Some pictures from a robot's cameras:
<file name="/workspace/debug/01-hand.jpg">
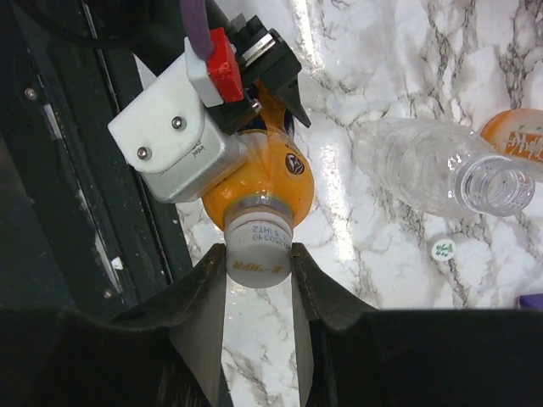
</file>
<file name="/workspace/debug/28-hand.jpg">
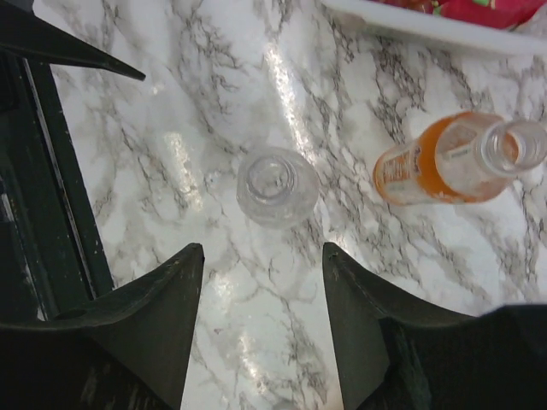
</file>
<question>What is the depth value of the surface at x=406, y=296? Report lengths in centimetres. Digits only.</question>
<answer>8.6</answer>
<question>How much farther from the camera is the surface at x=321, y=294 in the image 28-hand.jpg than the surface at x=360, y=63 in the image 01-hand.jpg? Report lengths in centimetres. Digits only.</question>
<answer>6.2</answer>
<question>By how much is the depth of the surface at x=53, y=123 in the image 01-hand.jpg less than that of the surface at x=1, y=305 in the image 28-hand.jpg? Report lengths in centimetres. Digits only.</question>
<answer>6.8</answer>
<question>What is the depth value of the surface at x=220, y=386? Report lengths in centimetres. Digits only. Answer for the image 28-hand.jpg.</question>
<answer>40.4</answer>
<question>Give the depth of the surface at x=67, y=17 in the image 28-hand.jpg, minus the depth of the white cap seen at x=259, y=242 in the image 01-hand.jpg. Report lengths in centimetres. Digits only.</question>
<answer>27.5</answer>
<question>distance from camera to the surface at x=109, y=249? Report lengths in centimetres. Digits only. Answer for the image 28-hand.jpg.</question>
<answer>41.1</answer>
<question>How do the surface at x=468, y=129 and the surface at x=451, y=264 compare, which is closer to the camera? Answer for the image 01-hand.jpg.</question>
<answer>surface at x=468, y=129</answer>
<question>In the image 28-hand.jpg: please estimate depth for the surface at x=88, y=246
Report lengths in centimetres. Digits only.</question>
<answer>41.6</answer>
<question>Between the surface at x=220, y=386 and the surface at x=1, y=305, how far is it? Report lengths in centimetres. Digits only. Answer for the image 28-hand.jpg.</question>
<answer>29.5</answer>
